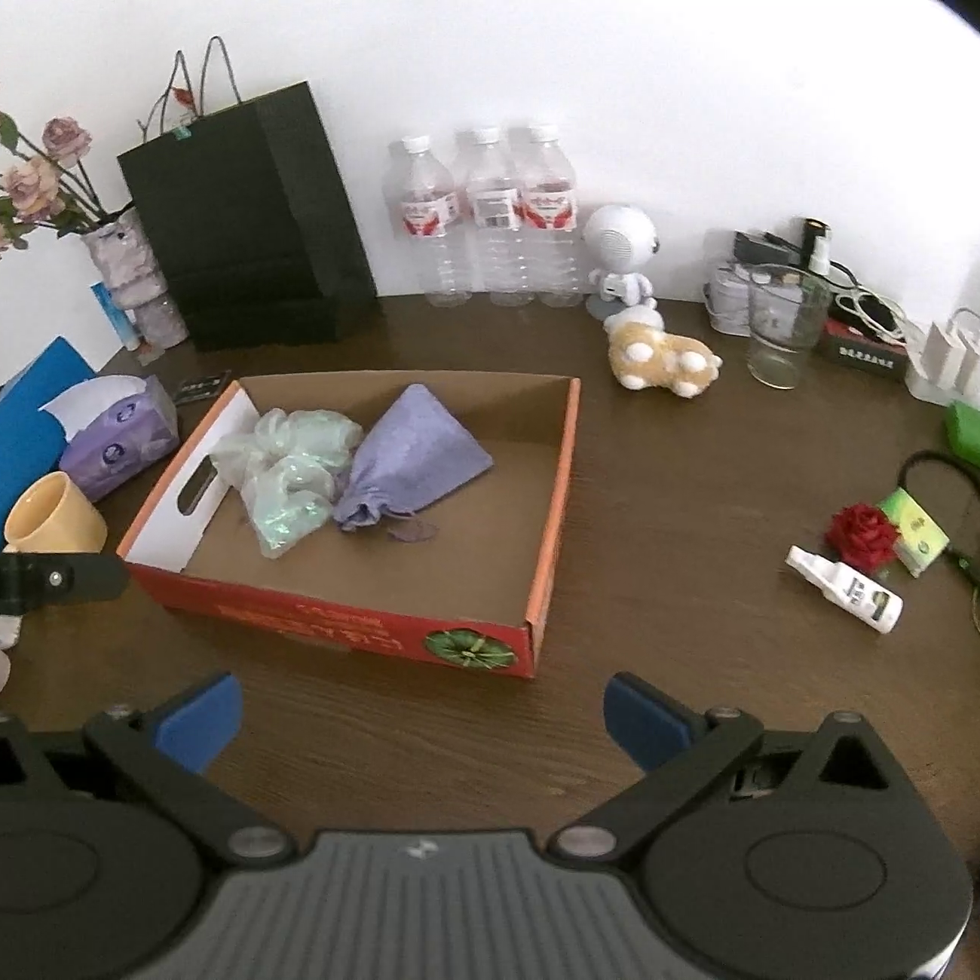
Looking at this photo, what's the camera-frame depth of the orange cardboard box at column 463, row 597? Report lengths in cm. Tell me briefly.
It's roughly 40.7 centimeters from the lens.
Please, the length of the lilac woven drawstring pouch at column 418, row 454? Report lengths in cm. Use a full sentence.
I make the lilac woven drawstring pouch at column 418, row 454 about 13.2 centimeters.
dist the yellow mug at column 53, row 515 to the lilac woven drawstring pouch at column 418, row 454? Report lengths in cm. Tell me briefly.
I get 36.0 centimeters.
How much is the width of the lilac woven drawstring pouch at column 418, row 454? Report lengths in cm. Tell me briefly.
Around 7.6 centimeters, I'd say.
